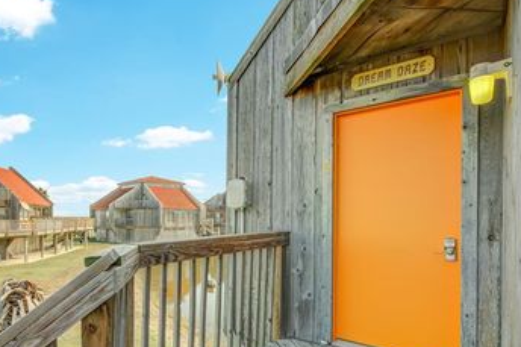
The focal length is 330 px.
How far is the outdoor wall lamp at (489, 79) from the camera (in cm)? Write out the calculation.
Opposite edges: (485, 62), (485, 105)
Actual span: about 24.3 cm
Apparent span = 105 - 62 = 43 px
Distance from the camera = focal length * actual span / apparent span = 330 * 24.3 / 43 = 186.5 cm
